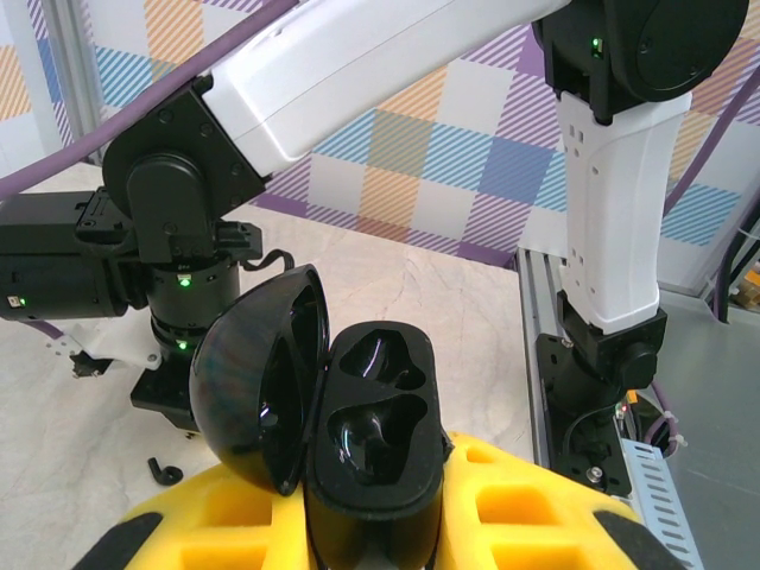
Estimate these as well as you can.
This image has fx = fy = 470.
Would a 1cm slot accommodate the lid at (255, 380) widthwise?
Nope.

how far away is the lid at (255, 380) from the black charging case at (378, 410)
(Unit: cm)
2.2

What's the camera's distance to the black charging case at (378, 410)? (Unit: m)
0.079

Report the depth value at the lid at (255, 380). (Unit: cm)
6.8

